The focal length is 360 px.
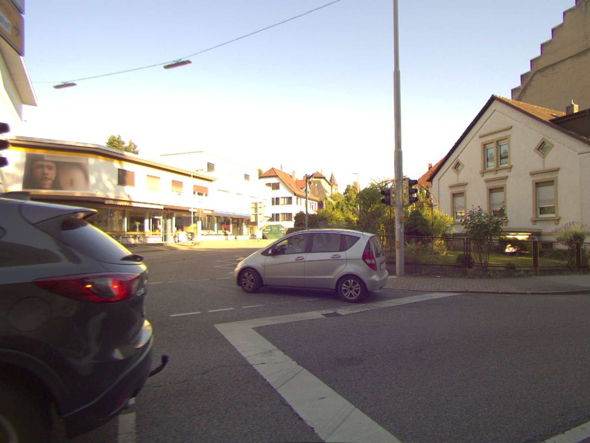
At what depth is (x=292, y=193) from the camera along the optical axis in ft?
227

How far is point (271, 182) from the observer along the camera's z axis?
70.8 meters

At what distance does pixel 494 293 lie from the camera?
30.6ft

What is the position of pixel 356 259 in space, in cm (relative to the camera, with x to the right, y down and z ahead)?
(134, 80, 786)

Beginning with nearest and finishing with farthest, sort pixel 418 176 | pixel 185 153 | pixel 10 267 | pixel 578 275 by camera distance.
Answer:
pixel 10 267 → pixel 578 275 → pixel 185 153 → pixel 418 176

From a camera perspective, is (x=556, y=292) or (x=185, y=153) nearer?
(x=556, y=292)

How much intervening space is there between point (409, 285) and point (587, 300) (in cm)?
418

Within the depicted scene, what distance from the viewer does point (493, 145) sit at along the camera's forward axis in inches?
899

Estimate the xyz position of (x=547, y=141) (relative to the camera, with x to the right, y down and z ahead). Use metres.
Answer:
(14.23, -4.33, 19.67)

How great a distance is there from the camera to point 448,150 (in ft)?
85.0

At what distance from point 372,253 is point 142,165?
29607mm

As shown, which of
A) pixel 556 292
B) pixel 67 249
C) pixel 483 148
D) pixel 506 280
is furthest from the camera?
pixel 483 148

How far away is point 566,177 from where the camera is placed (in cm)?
1830

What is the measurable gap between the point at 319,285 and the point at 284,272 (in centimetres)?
86

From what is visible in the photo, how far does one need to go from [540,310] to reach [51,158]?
3037 centimetres

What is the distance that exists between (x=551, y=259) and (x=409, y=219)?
21.0 feet

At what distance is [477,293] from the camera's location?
9322 mm

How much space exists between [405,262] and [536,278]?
13.7ft

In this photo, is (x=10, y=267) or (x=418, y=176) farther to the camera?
(x=418, y=176)

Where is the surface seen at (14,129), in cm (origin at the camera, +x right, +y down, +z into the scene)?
(-2210, -694, 3012)

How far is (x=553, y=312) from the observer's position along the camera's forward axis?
6.77 m

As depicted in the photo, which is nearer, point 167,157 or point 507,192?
point 507,192

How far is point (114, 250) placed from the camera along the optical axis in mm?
2595
